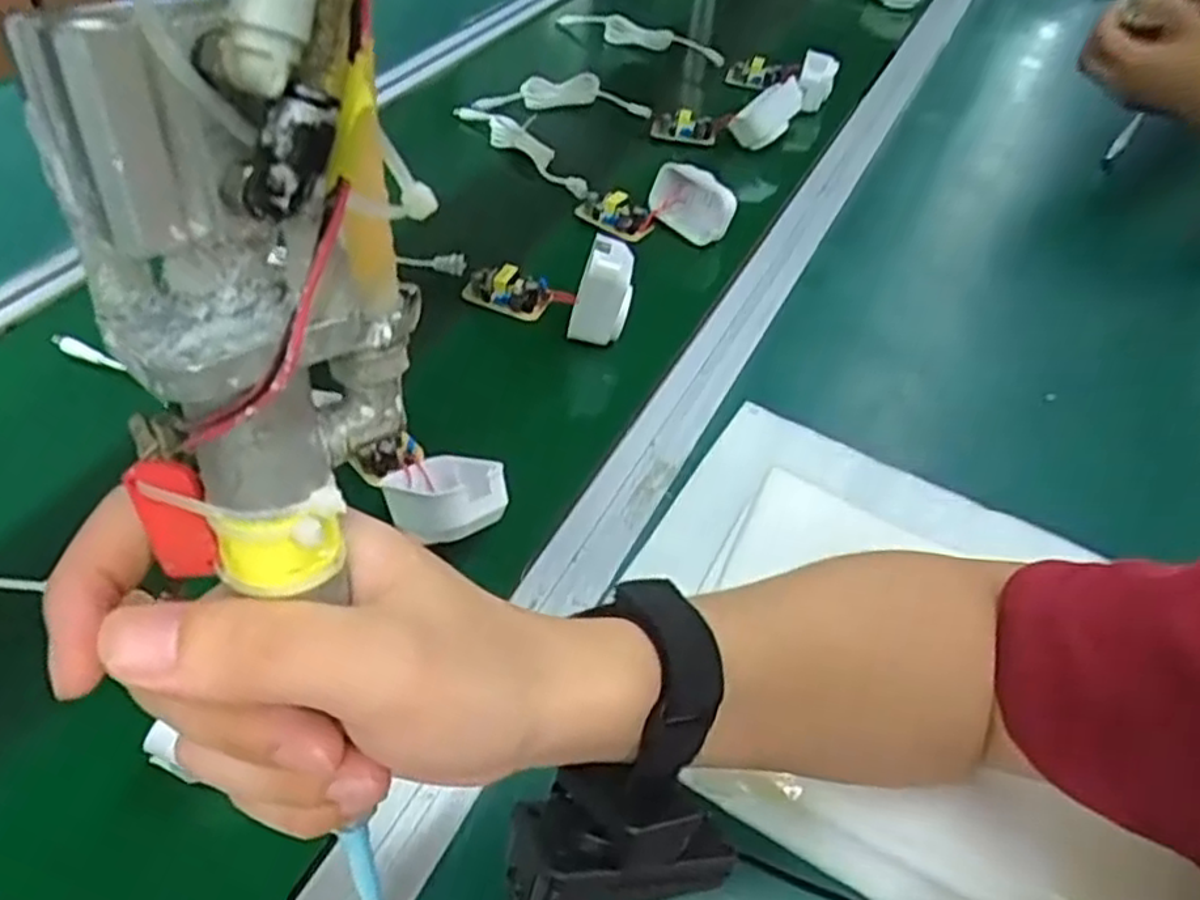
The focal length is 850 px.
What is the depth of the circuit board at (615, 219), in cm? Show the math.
Endpoints: (585, 197), (650, 233)
True size ≈ 6.1 cm
Size in the image = √((650 - 585)² + (233 - 197)²) = 74 px
Depth = focal length · true size / size in the image = 850 · 6.1 / 74 = 70.1 cm
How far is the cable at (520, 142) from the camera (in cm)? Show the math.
Endpoints: (454, 109), (589, 191)
True size ≈ 14.5 cm
Size in the image = √((589 - 454)² + (191 - 109)²) = 158 px
Depth = focal length · true size / size in the image = 850 · 14.5 / 158 = 78.0 cm
